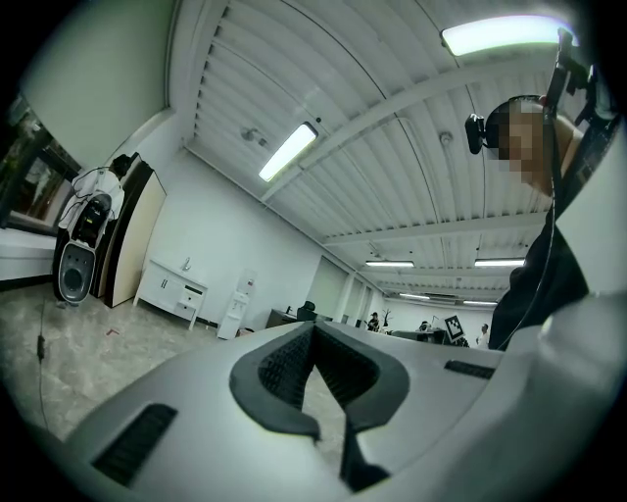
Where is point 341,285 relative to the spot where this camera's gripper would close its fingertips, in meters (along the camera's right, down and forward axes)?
(0.933, 1.229, 4.917)

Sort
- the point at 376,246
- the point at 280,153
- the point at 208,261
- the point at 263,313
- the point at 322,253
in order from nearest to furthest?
the point at 280,153, the point at 208,261, the point at 263,313, the point at 376,246, the point at 322,253

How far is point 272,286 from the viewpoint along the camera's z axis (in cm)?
329.9

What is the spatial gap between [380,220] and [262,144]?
93.94 inches

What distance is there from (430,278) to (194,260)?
231.87 inches

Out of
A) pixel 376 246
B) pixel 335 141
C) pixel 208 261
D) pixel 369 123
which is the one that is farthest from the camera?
pixel 376 246

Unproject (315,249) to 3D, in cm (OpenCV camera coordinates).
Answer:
(4.7, 1.7, 420.9)

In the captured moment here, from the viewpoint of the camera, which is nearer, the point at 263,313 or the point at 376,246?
the point at 263,313

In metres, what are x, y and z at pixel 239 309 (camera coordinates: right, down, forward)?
(-1.330, 1.078, 2.380)

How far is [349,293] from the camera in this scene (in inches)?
199.01

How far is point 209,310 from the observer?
2.380 m

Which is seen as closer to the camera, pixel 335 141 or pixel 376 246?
pixel 335 141

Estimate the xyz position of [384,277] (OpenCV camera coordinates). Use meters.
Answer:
(2.408, 0.998, 4.775)

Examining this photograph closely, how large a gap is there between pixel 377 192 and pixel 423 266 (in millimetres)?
2805

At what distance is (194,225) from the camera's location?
2.318m

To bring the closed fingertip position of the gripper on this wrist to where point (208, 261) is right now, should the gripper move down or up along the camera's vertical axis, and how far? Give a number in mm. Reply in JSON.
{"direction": "down", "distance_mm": 181}

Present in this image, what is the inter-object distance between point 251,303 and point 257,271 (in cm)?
71.1

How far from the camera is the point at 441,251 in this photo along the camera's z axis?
8.669 ft

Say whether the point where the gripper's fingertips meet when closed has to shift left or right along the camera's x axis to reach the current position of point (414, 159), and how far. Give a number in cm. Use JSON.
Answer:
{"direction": "right", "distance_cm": 115.6}

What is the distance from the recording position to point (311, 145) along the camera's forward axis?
1.732 meters

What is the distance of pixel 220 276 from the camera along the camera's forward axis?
2.593 metres

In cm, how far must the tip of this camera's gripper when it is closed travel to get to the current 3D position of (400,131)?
188.3

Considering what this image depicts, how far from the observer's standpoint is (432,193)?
64.20 inches

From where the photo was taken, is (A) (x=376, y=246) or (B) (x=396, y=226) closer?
(B) (x=396, y=226)

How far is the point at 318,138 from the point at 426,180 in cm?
145.5

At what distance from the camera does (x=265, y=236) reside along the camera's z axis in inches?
128.70

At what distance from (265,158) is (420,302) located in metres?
6.064
